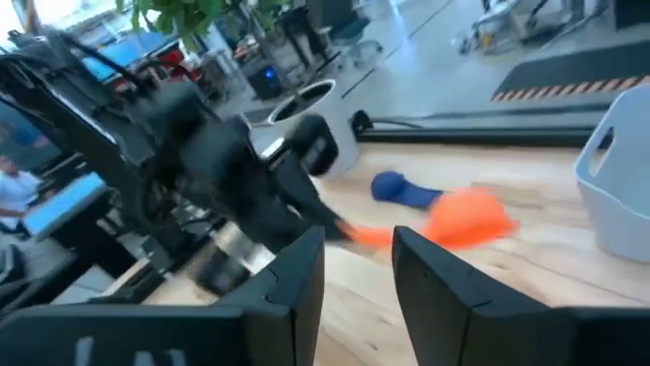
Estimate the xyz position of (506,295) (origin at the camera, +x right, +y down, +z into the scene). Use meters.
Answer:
(0.034, 0.021, 0.063)

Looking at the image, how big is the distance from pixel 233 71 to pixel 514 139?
5.13m

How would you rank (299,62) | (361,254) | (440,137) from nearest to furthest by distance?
1. (361,254)
2. (440,137)
3. (299,62)

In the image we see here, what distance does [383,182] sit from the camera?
478 millimetres

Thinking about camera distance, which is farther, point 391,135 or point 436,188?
point 391,135

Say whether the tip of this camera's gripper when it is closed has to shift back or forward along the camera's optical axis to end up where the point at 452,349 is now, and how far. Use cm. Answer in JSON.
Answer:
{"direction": "back", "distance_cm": 4.0}

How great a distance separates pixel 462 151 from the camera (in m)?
0.48

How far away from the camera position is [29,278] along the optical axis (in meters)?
0.84

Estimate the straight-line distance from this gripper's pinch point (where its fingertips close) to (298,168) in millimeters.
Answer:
193

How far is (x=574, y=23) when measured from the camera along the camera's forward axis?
2.71 metres

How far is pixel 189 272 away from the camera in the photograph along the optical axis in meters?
0.60

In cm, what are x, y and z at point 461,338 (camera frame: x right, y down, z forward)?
(2.6, 3.0, 6.5)

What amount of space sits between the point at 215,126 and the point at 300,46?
5.12 metres

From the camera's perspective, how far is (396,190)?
0.47 m

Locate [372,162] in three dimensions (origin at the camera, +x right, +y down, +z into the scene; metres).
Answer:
(0.075, -0.043, 0.590)

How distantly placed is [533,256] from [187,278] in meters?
0.54

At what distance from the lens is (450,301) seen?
0.227 ft

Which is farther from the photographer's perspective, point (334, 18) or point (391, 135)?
point (334, 18)

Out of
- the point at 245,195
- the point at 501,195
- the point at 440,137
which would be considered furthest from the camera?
the point at 440,137

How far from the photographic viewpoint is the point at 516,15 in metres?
2.97

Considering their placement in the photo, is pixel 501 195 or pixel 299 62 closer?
pixel 501 195

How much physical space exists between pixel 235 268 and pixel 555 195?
33.0 centimetres

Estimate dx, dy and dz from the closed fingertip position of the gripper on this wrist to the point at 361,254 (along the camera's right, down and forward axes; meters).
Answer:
(0.029, 0.068, 0.311)

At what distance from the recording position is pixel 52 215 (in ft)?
2.88

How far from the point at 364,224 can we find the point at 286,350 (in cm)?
41.0

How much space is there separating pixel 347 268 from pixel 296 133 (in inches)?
7.34

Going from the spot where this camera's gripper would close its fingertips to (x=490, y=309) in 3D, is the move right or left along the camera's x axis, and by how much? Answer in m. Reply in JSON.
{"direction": "right", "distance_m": 0.018}
